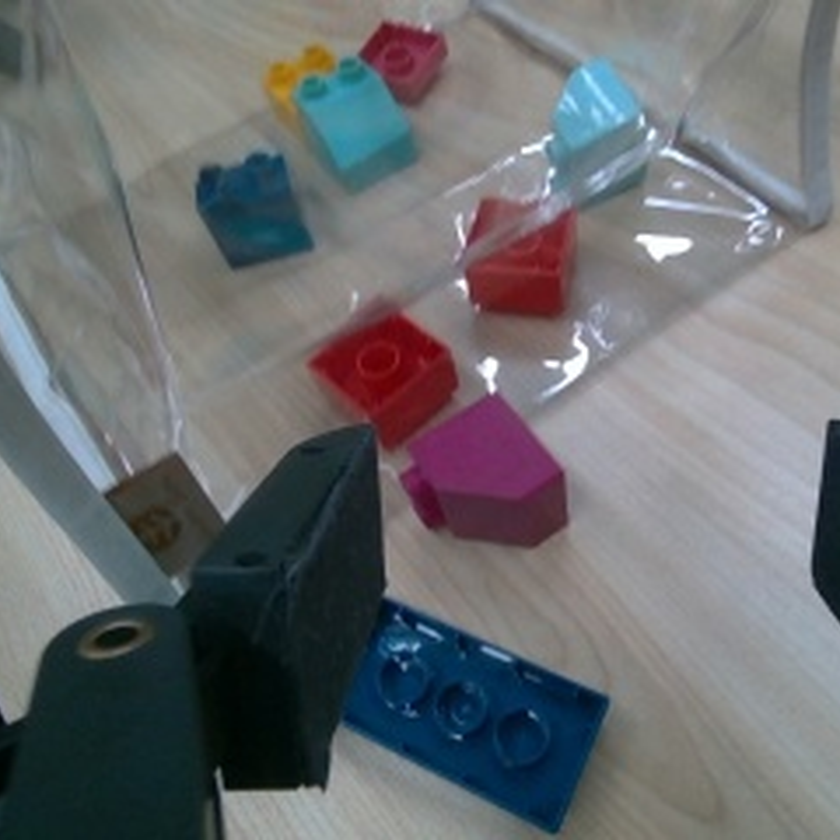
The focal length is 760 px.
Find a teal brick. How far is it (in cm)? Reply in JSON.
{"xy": [358, 117], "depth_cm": 28.2}
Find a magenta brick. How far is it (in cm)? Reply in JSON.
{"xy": [488, 481], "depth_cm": 19.0}
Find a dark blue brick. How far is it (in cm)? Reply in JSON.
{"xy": [253, 208], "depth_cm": 26.1}
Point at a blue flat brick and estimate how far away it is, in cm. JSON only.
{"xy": [477, 712], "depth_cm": 17.7}
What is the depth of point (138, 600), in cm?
17.8
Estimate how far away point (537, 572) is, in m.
0.208
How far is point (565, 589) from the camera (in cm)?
20.5
